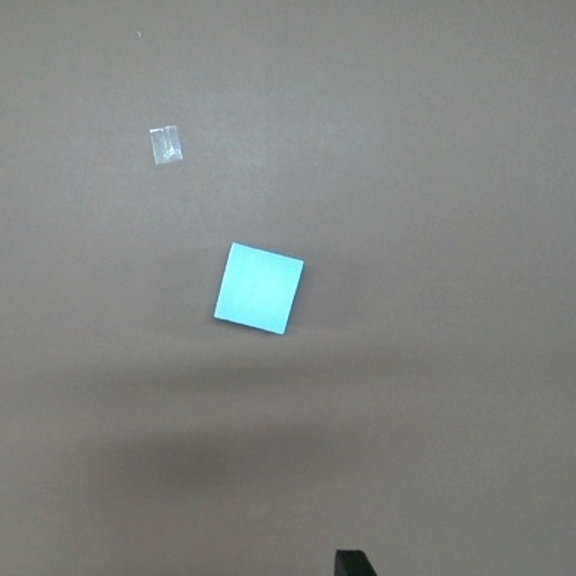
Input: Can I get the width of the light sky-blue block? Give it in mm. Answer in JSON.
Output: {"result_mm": 60}
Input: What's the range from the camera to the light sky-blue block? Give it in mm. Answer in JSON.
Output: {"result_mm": 482}
